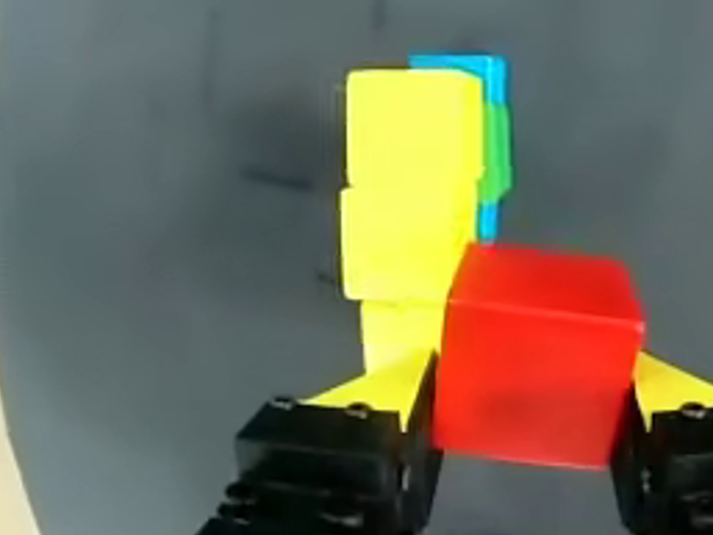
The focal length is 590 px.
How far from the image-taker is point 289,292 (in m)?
0.272

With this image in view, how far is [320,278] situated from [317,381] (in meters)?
0.051

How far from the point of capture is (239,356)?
0.961ft

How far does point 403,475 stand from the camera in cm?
8.0

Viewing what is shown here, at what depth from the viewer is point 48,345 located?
36.0cm

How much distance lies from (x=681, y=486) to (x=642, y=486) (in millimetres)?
10

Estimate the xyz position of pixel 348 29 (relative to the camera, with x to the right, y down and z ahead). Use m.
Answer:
(-0.006, -0.099, 0.232)

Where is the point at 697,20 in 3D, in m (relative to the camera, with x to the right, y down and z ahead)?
(0.127, -0.091, 0.178)

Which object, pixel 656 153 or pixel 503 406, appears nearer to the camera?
pixel 503 406

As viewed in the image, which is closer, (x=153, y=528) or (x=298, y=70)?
(x=298, y=70)

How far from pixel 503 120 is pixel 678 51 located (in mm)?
76

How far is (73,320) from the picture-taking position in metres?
0.341

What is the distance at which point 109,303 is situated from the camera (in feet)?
1.059

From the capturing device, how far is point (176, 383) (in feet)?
1.037

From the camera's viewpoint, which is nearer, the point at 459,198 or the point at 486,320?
the point at 486,320

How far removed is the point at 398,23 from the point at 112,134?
0.171m

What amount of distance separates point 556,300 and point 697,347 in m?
0.159

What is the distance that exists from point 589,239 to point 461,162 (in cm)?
9.7

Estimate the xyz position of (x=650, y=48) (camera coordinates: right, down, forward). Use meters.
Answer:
(0.109, -0.081, 0.188)

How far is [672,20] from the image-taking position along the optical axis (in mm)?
182

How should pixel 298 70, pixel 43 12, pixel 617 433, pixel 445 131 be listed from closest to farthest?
pixel 617 433 < pixel 445 131 < pixel 298 70 < pixel 43 12

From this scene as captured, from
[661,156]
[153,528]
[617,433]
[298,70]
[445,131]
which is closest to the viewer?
[617,433]

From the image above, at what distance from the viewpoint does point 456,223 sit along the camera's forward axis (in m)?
0.147
